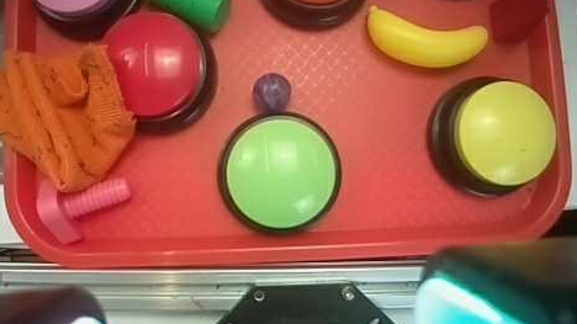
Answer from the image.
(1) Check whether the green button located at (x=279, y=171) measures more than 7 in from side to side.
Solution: No.
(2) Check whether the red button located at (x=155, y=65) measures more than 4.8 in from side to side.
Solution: No.
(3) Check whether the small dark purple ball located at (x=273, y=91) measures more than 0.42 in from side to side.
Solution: Yes.
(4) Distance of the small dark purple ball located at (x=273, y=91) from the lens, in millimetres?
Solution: 275 mm.
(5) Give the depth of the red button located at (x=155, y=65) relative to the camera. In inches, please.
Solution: 10.4 in.
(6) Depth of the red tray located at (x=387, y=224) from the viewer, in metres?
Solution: 0.296 m.
